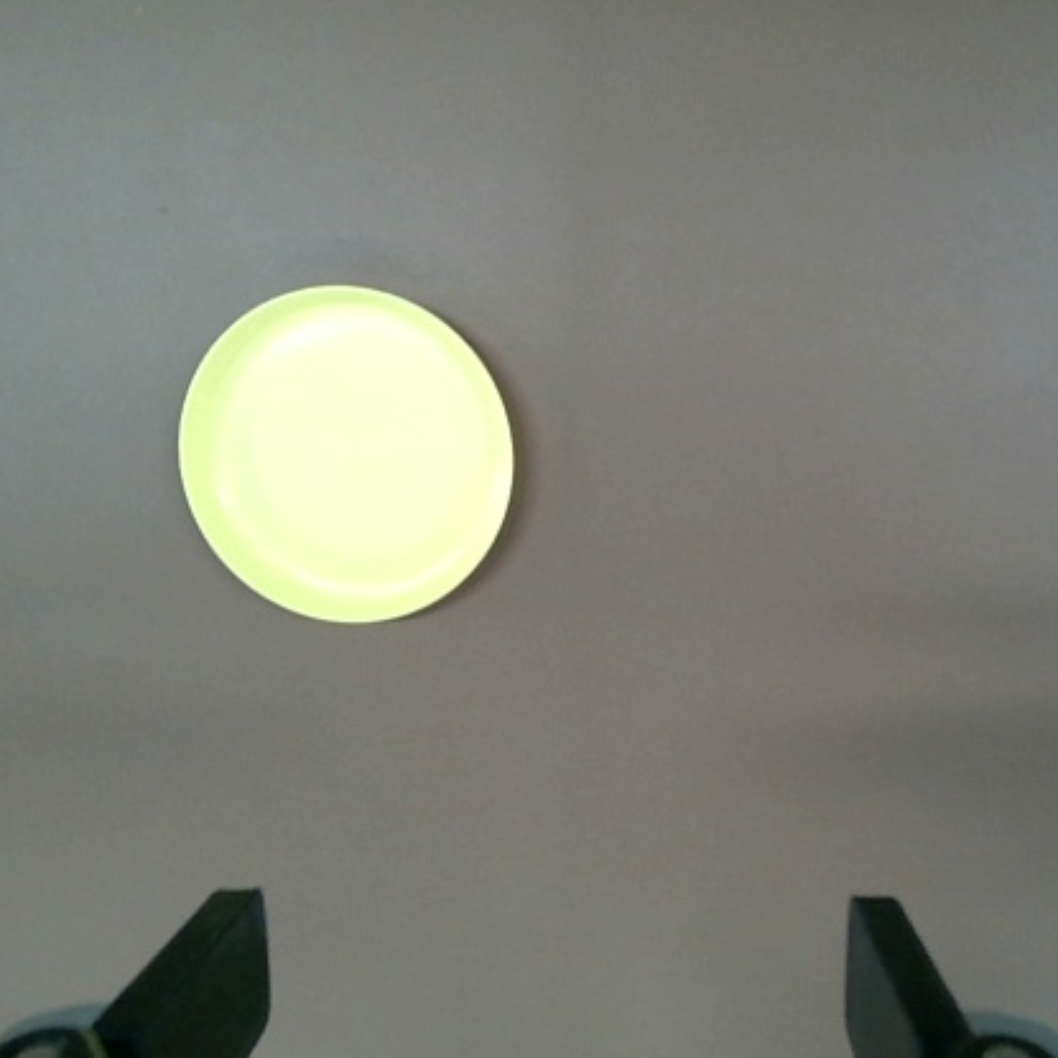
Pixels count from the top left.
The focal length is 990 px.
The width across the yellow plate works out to 18.4 centimetres.
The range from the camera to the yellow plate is 55.3 centimetres.
